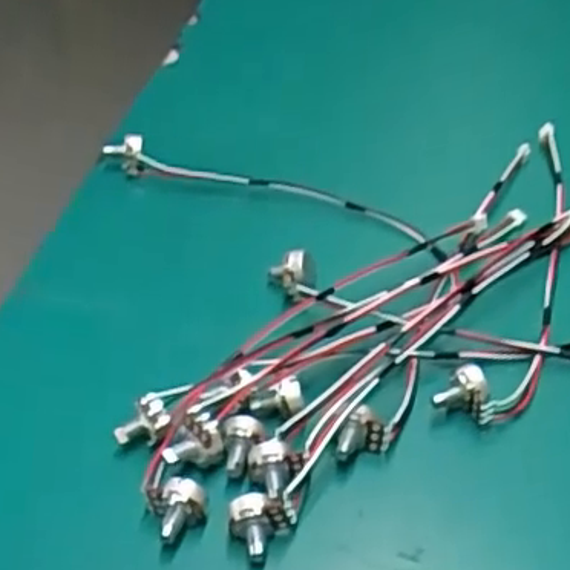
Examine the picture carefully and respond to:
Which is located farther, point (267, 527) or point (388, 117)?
point (388, 117)

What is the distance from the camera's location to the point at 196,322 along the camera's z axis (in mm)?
395

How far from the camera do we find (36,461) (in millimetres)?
348

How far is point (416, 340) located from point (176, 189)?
0.162 m

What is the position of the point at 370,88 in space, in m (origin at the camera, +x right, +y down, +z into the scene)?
(0.075, -0.173, 0.834)

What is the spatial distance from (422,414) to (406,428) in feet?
0.034

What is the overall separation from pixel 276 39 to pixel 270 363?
47.3cm

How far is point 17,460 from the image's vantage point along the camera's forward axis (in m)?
0.349

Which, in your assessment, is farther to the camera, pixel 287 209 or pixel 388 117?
pixel 388 117

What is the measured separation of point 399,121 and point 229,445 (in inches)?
22.65

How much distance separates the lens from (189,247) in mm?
434

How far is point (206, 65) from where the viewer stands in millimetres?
829

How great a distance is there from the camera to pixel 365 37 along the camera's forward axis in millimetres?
790

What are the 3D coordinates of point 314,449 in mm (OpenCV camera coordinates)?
(10, 57, 323)

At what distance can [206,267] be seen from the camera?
0.421m

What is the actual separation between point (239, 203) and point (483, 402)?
0.163 meters

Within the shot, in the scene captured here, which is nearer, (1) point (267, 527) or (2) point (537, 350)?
(1) point (267, 527)

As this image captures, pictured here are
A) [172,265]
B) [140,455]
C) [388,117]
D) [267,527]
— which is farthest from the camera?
[388,117]

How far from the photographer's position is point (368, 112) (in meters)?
0.847

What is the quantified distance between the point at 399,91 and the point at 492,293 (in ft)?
1.555

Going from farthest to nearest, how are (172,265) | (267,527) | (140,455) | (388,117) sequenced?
(388,117) > (172,265) > (140,455) > (267,527)

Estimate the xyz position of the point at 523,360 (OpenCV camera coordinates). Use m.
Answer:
(0.094, 0.030, 0.366)

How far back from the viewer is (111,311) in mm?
406
